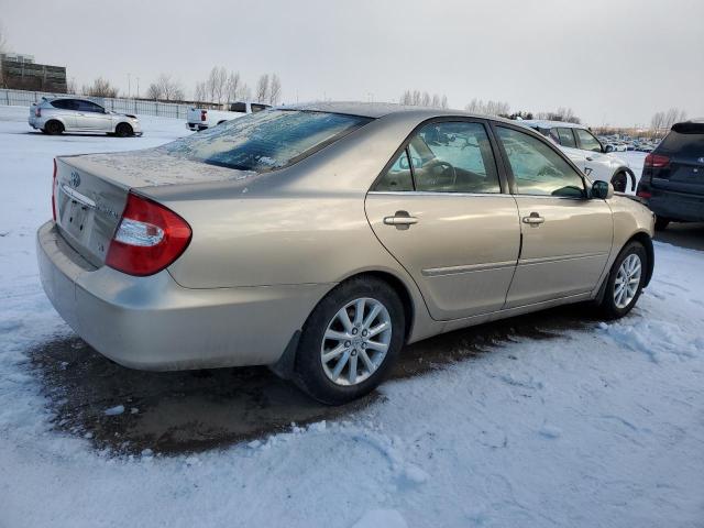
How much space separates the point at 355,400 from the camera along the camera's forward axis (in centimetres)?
307

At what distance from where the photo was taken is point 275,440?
2664mm

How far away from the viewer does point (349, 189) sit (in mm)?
2842

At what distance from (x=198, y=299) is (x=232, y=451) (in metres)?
0.70

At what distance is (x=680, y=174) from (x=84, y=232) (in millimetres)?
7606

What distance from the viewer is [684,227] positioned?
32.1ft

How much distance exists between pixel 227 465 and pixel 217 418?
40 cm

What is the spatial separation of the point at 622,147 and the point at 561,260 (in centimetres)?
4208

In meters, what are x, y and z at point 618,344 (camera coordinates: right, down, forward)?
(1.90, 0.57, 4.17)

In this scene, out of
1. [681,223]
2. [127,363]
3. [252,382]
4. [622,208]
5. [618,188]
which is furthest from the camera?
[618,188]

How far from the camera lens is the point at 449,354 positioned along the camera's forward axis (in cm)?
378

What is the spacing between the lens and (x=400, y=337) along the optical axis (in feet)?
10.4

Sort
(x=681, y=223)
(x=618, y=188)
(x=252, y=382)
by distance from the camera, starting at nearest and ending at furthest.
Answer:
(x=252, y=382)
(x=681, y=223)
(x=618, y=188)

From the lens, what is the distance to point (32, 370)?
314 cm

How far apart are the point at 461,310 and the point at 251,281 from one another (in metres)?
1.45

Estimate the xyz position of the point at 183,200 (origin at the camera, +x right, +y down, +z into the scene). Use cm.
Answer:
(-69, -26, 240)

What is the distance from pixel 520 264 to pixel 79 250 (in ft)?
8.23

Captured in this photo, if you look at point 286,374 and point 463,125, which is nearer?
point 286,374

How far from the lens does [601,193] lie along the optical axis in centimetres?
417

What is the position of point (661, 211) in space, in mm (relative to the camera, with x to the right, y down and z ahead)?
(4230, -714, 8016)

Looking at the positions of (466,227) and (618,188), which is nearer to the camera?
(466,227)

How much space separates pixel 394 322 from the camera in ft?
10.2
